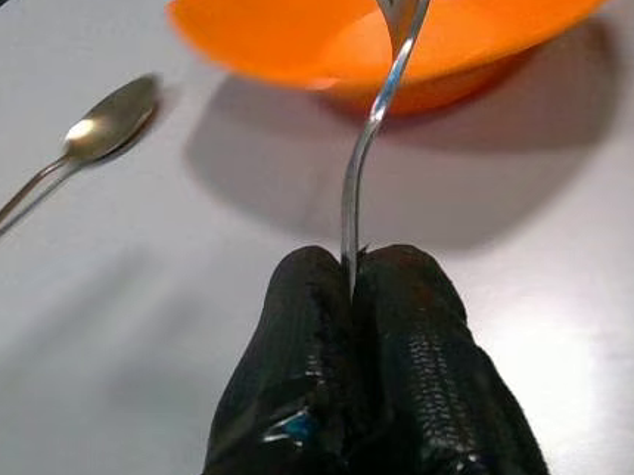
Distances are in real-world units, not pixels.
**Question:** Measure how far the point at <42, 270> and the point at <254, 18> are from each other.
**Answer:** 14.8 centimetres.

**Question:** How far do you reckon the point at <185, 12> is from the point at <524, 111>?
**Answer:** 14.7 centimetres.

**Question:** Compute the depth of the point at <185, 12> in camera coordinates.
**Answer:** 25.3 centimetres.

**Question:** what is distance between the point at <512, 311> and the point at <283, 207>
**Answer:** 9.8 centimetres.

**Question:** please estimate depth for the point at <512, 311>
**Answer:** 18.3 centimetres.

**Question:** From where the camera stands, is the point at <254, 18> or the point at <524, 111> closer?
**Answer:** The point at <524, 111>.

